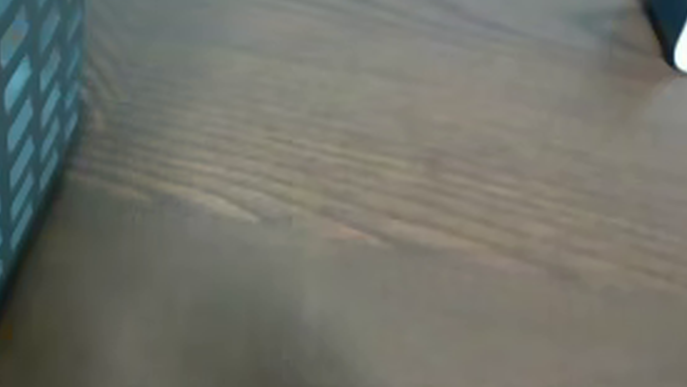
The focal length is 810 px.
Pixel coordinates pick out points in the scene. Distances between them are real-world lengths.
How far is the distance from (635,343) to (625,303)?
2.4 cm

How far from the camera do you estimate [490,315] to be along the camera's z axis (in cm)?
44.0

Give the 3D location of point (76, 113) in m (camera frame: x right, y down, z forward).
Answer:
(-0.146, -0.044, 0.425)

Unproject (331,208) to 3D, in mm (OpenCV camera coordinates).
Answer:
(-9, 8, 467)

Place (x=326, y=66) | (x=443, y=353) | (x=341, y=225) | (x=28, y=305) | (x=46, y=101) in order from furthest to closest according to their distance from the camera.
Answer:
(x=326, y=66), (x=341, y=225), (x=443, y=353), (x=28, y=305), (x=46, y=101)

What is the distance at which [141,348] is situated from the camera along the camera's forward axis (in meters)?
0.388

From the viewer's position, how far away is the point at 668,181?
0.530 meters

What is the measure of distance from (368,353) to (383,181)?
4.60 inches

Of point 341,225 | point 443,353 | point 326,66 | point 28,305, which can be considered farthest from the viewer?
point 326,66

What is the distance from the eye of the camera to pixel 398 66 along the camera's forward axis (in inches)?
22.05

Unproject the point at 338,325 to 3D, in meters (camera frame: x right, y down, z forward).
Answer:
(-0.004, 0.067, 0.418)

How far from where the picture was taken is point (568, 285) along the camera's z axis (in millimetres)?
463

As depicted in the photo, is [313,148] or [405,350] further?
[313,148]

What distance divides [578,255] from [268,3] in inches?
10.69

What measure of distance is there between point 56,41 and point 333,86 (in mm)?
226

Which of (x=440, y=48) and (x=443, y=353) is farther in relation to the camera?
(x=440, y=48)

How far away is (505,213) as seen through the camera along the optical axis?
489 mm

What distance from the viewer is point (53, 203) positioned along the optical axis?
43.4 centimetres

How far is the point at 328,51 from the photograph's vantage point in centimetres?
55.8

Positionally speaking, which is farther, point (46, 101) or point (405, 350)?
point (405, 350)

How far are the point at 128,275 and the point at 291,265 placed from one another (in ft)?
0.284

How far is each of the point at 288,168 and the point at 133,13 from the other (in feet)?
0.568

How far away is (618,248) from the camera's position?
0.487 m
